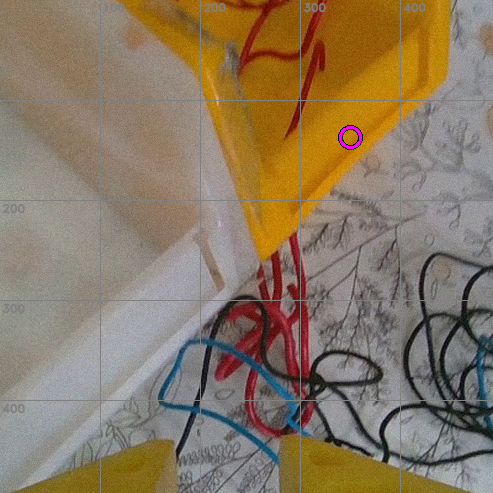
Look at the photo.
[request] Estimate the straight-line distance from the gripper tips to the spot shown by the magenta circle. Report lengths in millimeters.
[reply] roughly 125 mm
